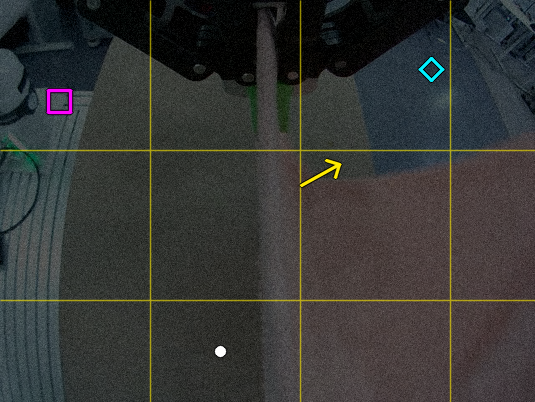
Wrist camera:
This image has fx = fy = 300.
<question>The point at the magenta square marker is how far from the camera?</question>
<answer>24.6 inches</answer>
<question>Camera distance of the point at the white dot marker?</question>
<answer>17.1 inches</answer>
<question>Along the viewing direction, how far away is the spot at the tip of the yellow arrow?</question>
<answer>24.1 inches</answer>
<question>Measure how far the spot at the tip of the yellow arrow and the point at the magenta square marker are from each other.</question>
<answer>27.9 inches</answer>
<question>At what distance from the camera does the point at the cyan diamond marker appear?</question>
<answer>93.7 inches</answer>
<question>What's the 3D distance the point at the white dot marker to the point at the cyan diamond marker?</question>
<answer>113.7 inches</answer>
